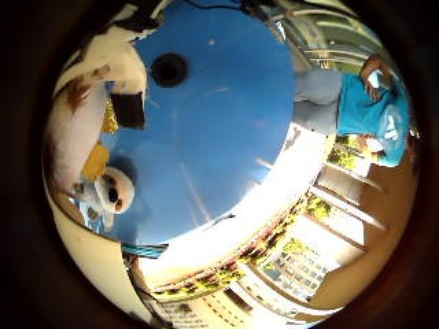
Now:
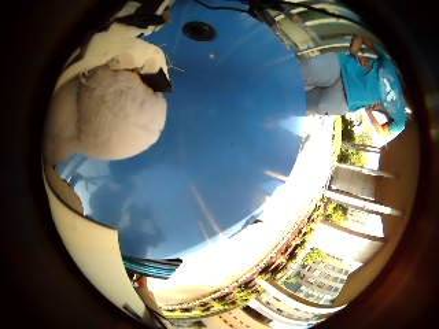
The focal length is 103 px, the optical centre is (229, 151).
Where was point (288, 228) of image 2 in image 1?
[270, 216]
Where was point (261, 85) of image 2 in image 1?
[236, 121]
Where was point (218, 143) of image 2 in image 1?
[191, 178]
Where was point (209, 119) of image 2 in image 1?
[183, 164]
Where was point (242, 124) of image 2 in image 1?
[211, 161]
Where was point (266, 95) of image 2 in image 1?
[240, 129]
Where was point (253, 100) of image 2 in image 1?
[224, 139]
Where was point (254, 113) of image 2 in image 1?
[224, 149]
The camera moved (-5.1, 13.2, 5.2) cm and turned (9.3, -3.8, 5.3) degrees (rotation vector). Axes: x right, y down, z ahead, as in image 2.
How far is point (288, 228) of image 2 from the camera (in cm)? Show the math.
Match in image 1: (270, 216)
Lens distortion: too large to triangulate
Depth by eye ≈ 281.9 cm
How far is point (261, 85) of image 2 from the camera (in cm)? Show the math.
Match in image 1: (236, 121)
Lens distortion: too large to triangulate
Depth by eye ≈ 23.0 cm
